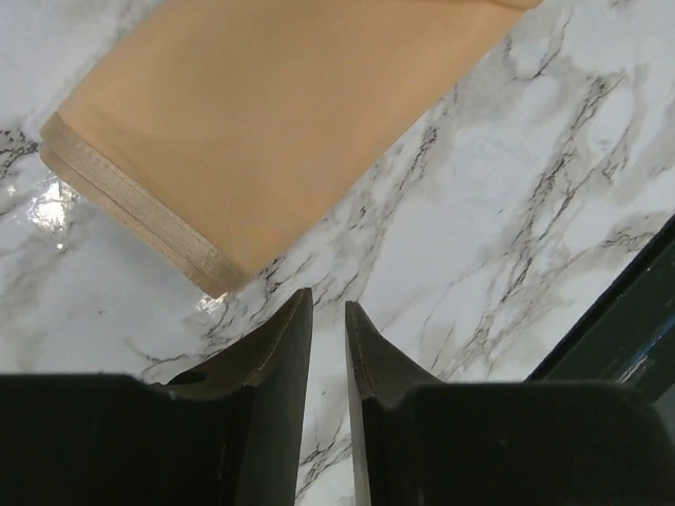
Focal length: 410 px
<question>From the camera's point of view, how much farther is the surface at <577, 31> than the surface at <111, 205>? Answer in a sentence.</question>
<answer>I'd say 67 mm.</answer>
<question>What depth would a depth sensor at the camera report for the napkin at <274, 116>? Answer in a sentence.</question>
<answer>It's roughly 137 mm from the lens.</answer>
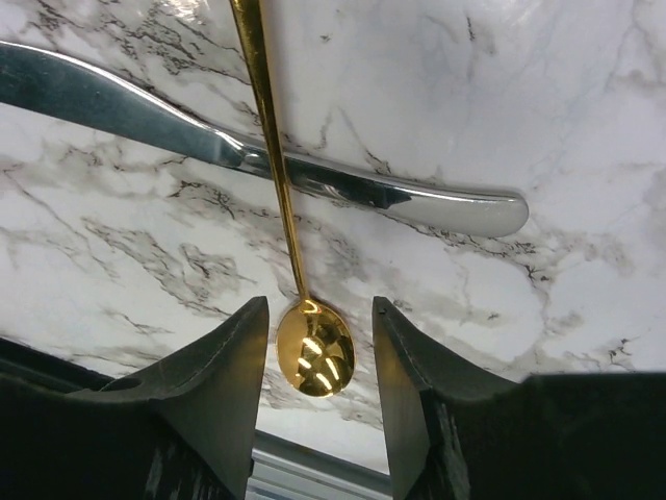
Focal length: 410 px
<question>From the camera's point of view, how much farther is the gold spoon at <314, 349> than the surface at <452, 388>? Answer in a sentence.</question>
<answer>I'd say 124 mm.</answer>
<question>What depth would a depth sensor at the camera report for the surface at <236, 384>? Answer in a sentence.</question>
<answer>It's roughly 102 mm from the lens.</answer>
